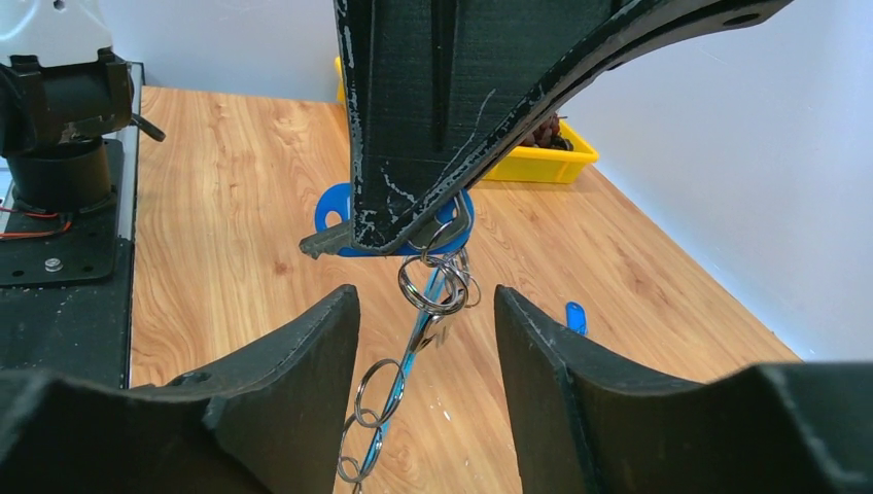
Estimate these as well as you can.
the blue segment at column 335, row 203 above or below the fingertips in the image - Above
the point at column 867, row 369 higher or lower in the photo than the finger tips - Lower
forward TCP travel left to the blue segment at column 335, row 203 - 1.0 cm
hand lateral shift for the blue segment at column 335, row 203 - Left by 2.2 cm
